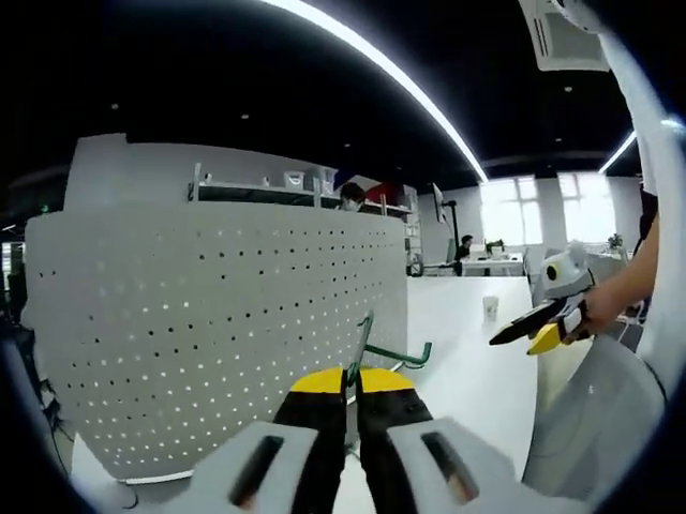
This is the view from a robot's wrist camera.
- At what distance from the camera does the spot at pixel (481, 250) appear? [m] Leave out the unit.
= 3.5
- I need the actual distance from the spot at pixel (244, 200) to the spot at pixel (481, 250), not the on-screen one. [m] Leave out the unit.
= 3.8
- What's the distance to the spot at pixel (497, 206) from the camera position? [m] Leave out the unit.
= 4.6
